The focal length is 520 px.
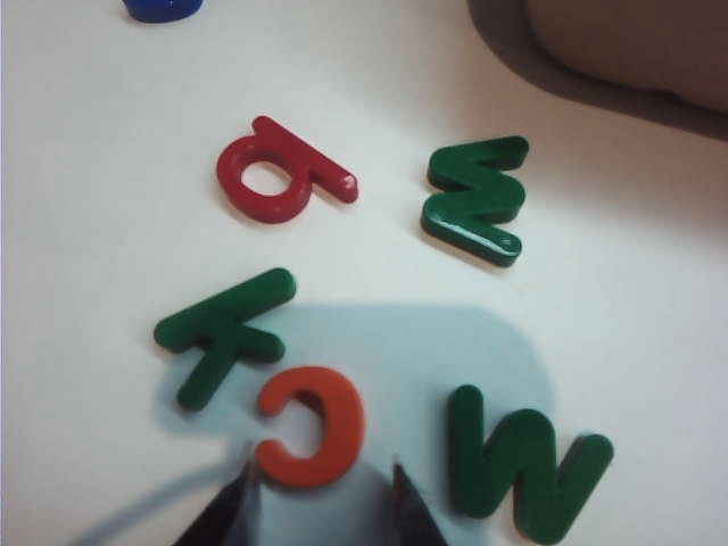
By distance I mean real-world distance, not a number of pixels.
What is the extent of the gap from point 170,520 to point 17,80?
0.12 m

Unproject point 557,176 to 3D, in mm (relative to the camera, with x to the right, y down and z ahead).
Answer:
(47, -24, 129)

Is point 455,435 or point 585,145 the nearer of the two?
point 455,435

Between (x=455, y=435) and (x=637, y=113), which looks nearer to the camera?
(x=455, y=435)

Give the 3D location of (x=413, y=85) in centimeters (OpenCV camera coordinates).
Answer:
(1.1, -5.0, 13.9)

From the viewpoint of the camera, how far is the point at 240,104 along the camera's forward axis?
0.14 meters

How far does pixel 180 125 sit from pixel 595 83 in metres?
0.11

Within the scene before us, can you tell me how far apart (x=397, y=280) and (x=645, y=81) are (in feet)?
0.26

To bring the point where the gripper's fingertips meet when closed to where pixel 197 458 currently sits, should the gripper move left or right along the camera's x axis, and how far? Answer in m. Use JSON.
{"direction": "left", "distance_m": 0.027}

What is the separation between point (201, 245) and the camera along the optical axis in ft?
0.41

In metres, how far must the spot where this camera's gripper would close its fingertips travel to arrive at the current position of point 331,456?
0.009

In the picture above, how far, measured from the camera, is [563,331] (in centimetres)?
11.6

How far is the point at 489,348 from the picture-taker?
4.53 inches

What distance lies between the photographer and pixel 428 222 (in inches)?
4.78

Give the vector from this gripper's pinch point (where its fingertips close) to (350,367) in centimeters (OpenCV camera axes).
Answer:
(0.5, -1.6, 1.8)

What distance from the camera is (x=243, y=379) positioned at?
11.3cm

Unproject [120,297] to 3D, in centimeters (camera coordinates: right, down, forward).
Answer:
(-5.8, 0.6, 11.9)

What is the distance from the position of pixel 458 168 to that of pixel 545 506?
0.245ft

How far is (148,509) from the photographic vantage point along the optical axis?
4.11 inches

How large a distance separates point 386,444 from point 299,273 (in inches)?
1.68

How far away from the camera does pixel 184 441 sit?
0.11 meters

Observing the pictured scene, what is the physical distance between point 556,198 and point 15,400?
0.431 ft

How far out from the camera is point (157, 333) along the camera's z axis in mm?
113
